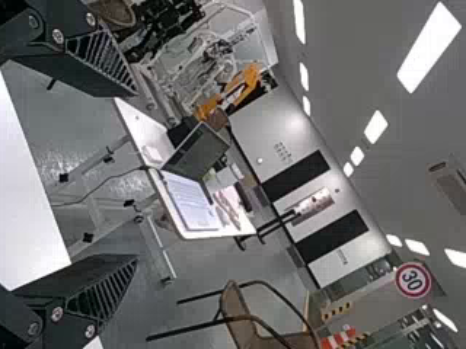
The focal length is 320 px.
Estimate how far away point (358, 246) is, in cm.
867.5
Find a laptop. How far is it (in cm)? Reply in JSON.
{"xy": [203, 149], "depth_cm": 125.5}
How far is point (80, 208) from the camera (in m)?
1.787
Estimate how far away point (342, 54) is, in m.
4.720
